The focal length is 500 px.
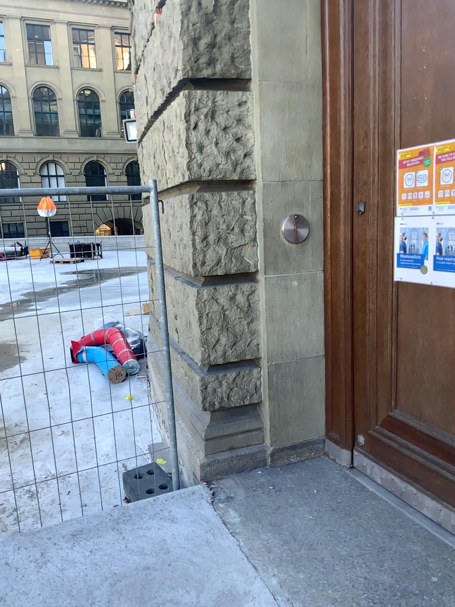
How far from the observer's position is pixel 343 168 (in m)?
2.66

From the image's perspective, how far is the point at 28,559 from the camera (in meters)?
2.26

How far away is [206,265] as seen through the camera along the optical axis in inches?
108

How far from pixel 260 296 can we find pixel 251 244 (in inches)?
11.6

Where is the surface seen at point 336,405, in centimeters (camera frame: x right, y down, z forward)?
(65, 64, 295)

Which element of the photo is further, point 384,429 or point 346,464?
point 346,464

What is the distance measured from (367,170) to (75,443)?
9.93 ft

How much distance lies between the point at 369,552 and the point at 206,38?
2.57 metres

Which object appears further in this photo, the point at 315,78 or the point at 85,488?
the point at 85,488

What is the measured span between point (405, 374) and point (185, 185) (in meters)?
1.51

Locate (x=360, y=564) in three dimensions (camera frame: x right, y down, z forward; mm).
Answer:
(561, 1122, 2105)

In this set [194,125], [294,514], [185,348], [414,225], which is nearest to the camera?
[414,225]

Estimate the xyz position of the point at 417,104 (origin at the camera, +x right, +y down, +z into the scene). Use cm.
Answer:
(82, -83, 216)

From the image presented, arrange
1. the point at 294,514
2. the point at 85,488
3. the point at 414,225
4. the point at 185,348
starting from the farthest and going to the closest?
the point at 85,488 → the point at 185,348 → the point at 294,514 → the point at 414,225

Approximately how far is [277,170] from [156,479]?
2.18 metres

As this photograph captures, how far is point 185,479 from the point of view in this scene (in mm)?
3018

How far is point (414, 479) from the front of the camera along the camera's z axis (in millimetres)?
2438

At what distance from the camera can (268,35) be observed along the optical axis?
8.52 feet

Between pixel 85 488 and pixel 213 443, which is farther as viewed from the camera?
pixel 85 488

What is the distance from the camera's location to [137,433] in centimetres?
426

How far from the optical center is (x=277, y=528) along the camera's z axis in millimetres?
2369

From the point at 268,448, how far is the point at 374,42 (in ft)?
7.29

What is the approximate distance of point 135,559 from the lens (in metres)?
2.24
